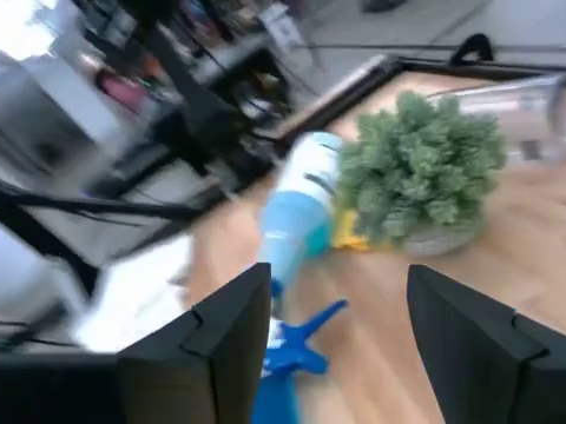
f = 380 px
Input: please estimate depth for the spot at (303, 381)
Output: about 34 cm
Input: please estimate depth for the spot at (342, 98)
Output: about 78 cm
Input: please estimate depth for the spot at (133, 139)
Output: about 128 cm
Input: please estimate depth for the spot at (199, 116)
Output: about 67 cm
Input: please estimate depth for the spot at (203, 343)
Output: about 6 cm
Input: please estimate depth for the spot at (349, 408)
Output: about 30 cm
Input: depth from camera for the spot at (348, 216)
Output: about 47 cm
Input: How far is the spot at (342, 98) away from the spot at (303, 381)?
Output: about 59 cm
